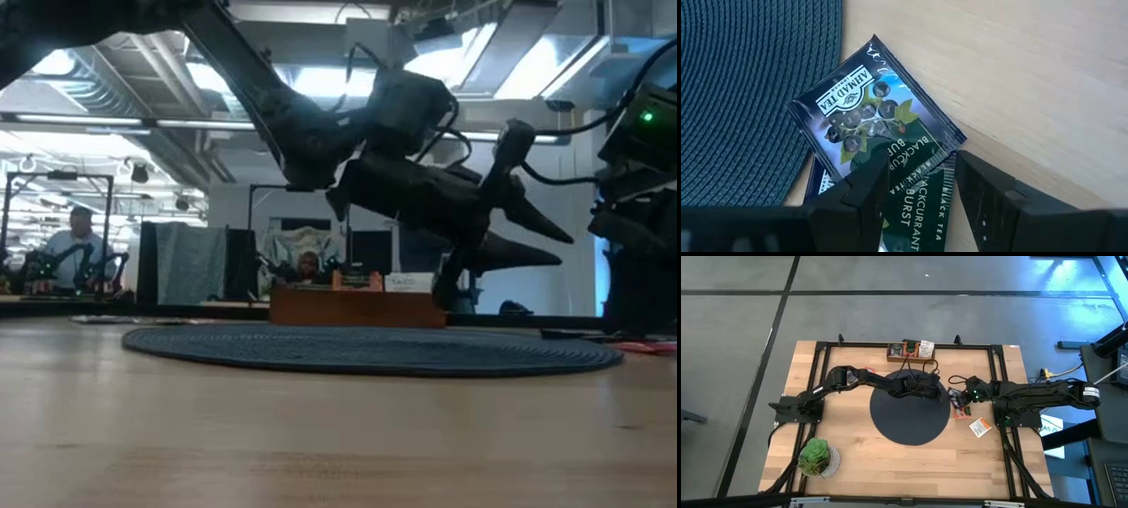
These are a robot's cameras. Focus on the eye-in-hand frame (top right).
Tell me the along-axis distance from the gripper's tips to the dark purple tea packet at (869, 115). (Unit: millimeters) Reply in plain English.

Along the tool axis, the dark purple tea packet at (869, 115) sits beyond the tool tip by 16 mm.

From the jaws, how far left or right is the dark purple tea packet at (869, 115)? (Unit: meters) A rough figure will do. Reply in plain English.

I need to move sideways to line up with the dark purple tea packet at (869, 115), and the move is 0.03 m left.

